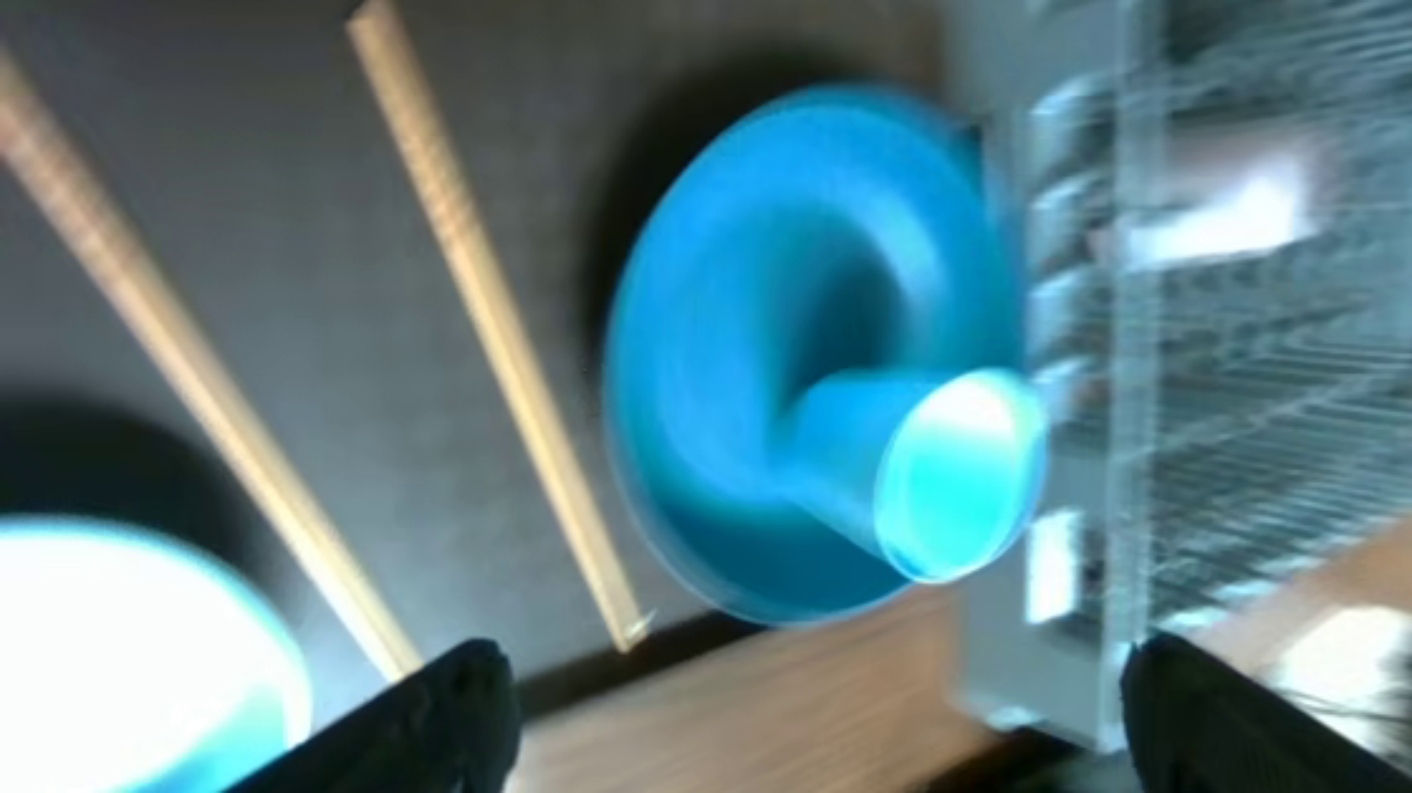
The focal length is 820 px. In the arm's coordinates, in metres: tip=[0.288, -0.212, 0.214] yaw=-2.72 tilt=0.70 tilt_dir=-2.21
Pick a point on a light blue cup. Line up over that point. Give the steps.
Light blue cup: pixel (155, 690)
Where the gripper would land: (420, 415)
Gap right in the picture ≈ -0.076 m
Gap up in the picture ≈ -0.074 m
Picture right, in the arm's axes = (cos(yaw), sin(yaw)) = (cos(-2.72), sin(-2.72)) = (-0.912, -0.409)
Picture up, in the arm's axes = (-sin(yaw), cos(yaw)) = (0.409, -0.912)
Move = gap right × picture right + gap up × picture up = -0.076 × (-0.912, -0.409) + (-0.074) × (0.409, -0.912) = (0.039, 0.099) m
Goal = tip + move = (0.288, -0.212) + (0.039, 0.099) = (0.327, -0.113) m
Length of the move = √(0.039² + 0.099²) = 0.106 m
Lined up already (within 0.02 m)? 0.106 ≥ 0.02, so no
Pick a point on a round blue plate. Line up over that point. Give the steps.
Round blue plate: pixel (822, 263)
Where the gripper would land: (420, 415)
Gap right in the picture ≈ 0.163 m
Gap up in the picture ≈ 0.052 m
Picture right, in the arm's axes = (cos(yaw), sin(yaw)) = (cos(-2.72), sin(-2.72)) = (-0.912, -0.409)
Picture up, in the arm's axes = (-sin(yaw), cos(yaw)) = (0.409, -0.912)
Move = gap right × picture right + gap up × picture up = 0.163 × (-0.912, -0.409) + 0.052 × (0.409, -0.912) = (-0.127, -0.114) m
Goal = tip + move = (0.288, -0.212) + (-0.127, -0.114) = (0.161, -0.326) m
Length of the move = √((-0.127)² + (-0.114)²) = 0.171 m
Lined up already (within 0.02 m)? 0.171 ≥ 0.02, so no
